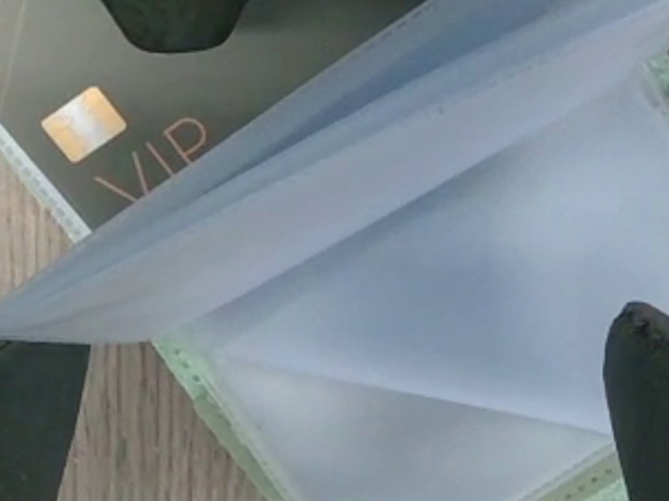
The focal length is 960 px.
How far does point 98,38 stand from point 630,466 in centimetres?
10.0

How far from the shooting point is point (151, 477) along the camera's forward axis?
18.8 cm

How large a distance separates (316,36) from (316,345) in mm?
53

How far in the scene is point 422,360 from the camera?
16.6 centimetres

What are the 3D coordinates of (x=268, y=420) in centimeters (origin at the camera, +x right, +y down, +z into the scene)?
(-1.1, 3.0, 16.9)

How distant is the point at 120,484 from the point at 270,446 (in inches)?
1.44

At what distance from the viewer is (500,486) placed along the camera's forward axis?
0.17 metres

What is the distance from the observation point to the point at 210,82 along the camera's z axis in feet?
0.48

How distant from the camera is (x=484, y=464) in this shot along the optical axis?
0.17m

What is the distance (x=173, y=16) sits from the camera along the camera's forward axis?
10.8cm

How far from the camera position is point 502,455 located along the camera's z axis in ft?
0.56

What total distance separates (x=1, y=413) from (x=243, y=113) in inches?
2.31

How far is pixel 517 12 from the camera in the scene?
13.8 centimetres

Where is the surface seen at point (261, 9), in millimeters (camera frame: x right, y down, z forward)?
(-11, -37, 144)

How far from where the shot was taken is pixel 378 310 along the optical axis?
16.3 cm

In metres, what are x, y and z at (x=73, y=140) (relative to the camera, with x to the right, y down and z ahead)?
(-0.041, -0.017, 0.149)

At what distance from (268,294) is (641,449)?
6.5cm

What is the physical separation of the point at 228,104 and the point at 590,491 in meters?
0.10
